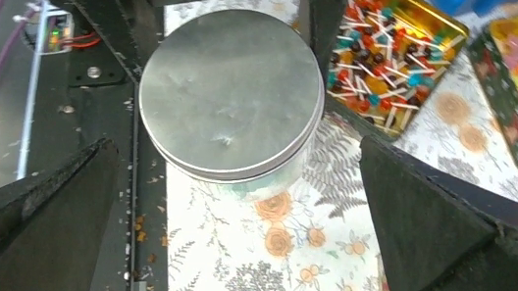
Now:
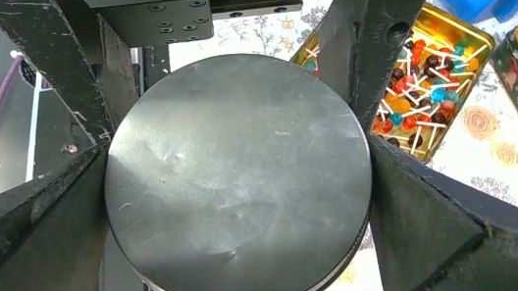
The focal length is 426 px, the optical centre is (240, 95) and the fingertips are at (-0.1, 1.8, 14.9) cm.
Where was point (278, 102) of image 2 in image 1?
[257, 42]
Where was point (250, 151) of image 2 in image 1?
[238, 75]
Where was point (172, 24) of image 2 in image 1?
out of view
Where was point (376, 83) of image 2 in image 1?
[329, 30]
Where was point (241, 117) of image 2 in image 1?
[232, 53]
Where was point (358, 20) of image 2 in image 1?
out of view
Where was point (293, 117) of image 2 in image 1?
[268, 51]
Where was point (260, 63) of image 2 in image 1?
[245, 15]
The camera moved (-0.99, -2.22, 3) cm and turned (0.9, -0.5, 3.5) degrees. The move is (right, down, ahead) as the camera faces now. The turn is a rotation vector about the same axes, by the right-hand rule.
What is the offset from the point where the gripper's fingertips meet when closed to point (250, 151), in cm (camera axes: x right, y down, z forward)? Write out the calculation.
Match in image 1: (238, 75)
Lens distortion: small
Without the rotation = (238, 75) rotated by (-0.9, 0.5, -3.5) degrees = (241, 82)
Parallax in y = 82 - 151 = -69 px
Pixels from centre = 82 - 95 = -13 px
Depth = (focal length × move down - pixels from centre × move ahead) / parallax = (426 × (-2.22) - (-13) × 3) / (-69) = (-945.72 - (-39)) / (-69) = -906.72 / (-69) = 13.1 cm
Right of the camera = (x - centre x) × depth / focal length = (250 - 240) × 13.1 / 426 = 0.3 cm
Down from the camera = (y - centre y) × depth / focal length = (151 - 95) × 13.1 / 426 = 1.7 cm
From the fingertips = (right, down, depth) - fingertips = (0.3, 1.7, 13.1) - (-0.1, 1.8, 14.9) = (0.4, -0.1, -1.8) cm
If I closed now, would that point be between the fingertips? maybe
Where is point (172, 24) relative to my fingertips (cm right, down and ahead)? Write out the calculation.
Match in image 1: out of view, so can't triangulate
Depth by eye ≈ 17.3 cm
Right of the camera = (x - centre x) × depth / focal length = (172 - 240) × 17.3 / 426 = -2.8 cm
Down from the camera = (y - centre y) × depth / focal length = (24 - 95) × 17.3 / 426 = -2.9 cm
From the fingertips = (right, down, depth) - fingertips = (-2.8, -2.9, 17.3) - (-0.1, 1.8, 14.9) = (-2.7, -4.7, 2.4) cm
If I closed now, would that point be between the fingertips? no
